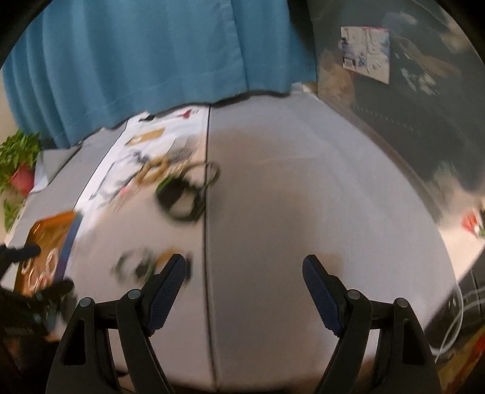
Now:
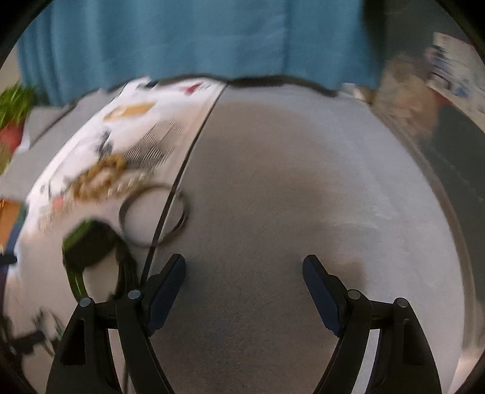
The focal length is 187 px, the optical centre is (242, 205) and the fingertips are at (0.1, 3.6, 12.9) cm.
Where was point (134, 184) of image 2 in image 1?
[181, 167]
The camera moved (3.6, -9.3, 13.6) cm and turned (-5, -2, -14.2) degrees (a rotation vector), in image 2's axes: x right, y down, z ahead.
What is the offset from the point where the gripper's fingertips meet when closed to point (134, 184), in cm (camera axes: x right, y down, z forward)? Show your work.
Same point in image 1: (181, 167)
Lens distortion: too large to triangulate
Estimated depth ≈ 16.6 cm
Right of the camera ≈ -11.0 cm
Down from the camera ≈ -2.1 cm
From the fingertips = (right, down, depth) - fingertips = (-11.0, -2.1, 16.6) - (0.1, 3.6, 12.9) = (-11.1, -5.7, 3.7) cm
Between the fingers? no
